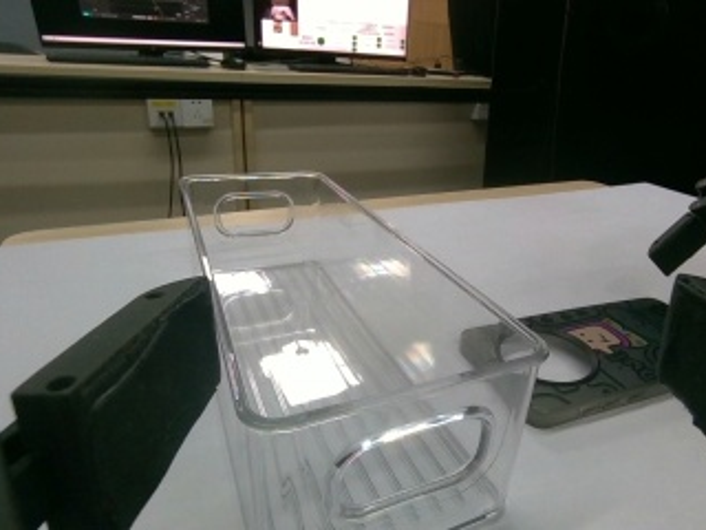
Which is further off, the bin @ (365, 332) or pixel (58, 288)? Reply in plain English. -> Of the bin @ (365, 332) and pixel (58, 288), the more remote from the camera is pixel (58, 288).
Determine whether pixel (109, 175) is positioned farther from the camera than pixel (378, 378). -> Yes
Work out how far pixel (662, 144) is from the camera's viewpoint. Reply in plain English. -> The camera sees pixel (662, 144) at a depth of 137.0 cm.
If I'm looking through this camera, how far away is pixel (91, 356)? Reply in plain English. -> Pixel (91, 356) is at a depth of 6.8 cm.
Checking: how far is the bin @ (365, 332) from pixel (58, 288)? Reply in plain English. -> The segment joining the bin @ (365, 332) and pixel (58, 288) has a length of 22.1 cm.
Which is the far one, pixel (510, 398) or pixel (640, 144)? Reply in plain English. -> Between pixel (510, 398) and pixel (640, 144), the more distant from the lens is pixel (640, 144).
